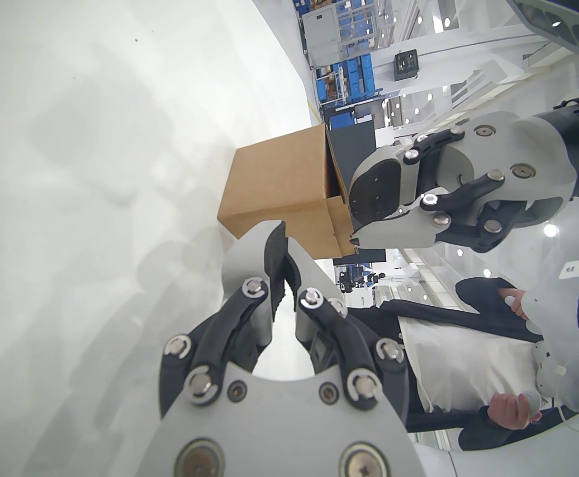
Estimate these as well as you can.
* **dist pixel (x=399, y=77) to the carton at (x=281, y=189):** 8649 millimeters
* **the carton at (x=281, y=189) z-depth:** 140 millimeters
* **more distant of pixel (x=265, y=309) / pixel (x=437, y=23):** Pixel (x=437, y=23)
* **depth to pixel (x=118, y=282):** 87 millimeters
